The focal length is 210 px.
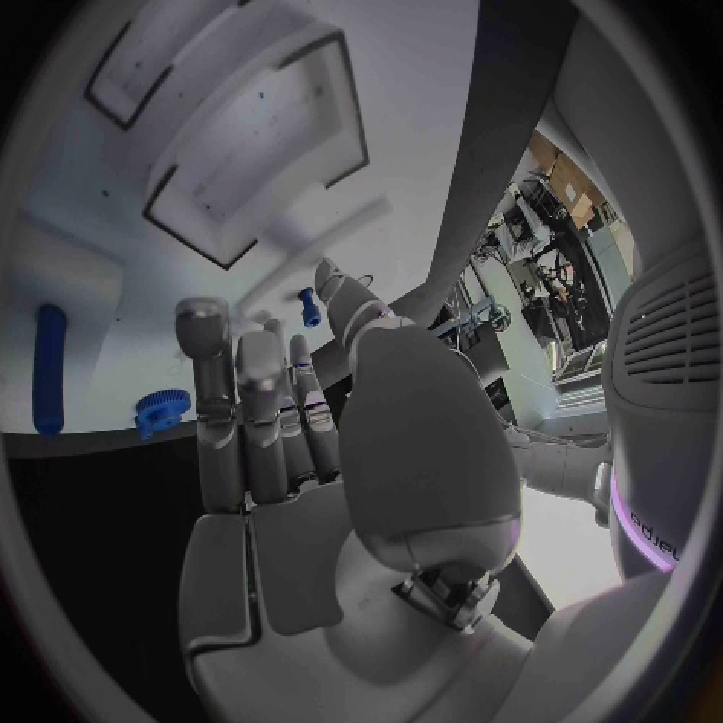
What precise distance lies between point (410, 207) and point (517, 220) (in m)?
3.249

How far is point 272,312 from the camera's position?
14.1 centimetres

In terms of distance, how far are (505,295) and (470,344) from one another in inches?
93.77

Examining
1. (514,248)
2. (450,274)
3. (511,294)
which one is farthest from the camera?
(511,294)

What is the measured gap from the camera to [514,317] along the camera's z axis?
2962 millimetres

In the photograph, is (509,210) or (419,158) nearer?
(419,158)

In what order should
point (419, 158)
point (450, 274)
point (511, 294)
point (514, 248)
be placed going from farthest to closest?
point (511, 294) → point (514, 248) → point (450, 274) → point (419, 158)

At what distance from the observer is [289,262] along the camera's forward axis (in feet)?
0.371

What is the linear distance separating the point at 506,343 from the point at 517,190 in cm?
205.1

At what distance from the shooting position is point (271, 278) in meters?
0.117

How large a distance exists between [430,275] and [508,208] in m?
2.982

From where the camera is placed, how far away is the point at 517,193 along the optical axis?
171.3 centimetres

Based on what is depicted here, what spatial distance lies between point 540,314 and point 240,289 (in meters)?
3.803

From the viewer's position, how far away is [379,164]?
85 millimetres

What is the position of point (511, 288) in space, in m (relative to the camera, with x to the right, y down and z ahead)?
(2.590, -1.007, 2.929)

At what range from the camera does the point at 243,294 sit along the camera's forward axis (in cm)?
11.5

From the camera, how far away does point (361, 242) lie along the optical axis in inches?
4.93

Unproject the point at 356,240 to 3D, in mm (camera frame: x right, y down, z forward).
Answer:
(-3, -61, 122)

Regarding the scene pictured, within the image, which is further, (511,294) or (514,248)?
(511,294)

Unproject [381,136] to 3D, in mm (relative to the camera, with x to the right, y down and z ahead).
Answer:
(10, -82, 72)

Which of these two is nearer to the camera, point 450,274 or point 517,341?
point 450,274

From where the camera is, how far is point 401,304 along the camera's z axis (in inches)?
12.19

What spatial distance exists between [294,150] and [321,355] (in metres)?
0.287
